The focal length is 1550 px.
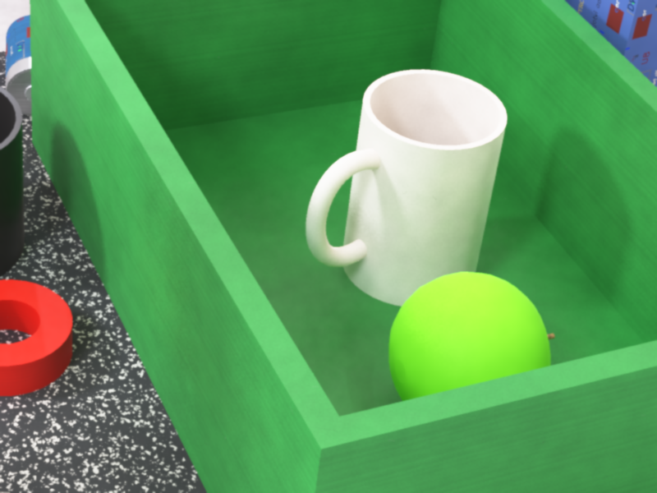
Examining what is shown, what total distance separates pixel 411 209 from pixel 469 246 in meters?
0.045

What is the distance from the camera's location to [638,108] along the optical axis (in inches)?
30.04

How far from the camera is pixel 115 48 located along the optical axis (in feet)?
2.803

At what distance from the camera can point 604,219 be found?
0.809m

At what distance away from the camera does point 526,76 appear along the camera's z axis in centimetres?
85.5

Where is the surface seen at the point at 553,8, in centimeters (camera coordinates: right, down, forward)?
(11.9, -12.6, 82.2)

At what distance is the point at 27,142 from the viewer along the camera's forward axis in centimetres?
88.4

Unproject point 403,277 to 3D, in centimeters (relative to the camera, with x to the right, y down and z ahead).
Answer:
(3.8, 1.6, 78.7)

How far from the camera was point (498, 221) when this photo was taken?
86.5 centimetres

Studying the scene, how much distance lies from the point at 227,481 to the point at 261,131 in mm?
305

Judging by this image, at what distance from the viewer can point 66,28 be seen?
2.518ft

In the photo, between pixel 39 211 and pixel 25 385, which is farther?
pixel 39 211

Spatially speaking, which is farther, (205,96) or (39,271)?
(205,96)

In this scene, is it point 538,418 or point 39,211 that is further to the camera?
point 39,211

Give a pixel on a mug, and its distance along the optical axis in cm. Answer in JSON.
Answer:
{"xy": [413, 184], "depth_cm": 75.2}

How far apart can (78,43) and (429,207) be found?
0.617 ft

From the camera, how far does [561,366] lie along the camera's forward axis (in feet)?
1.953

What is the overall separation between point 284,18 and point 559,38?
16.5 cm
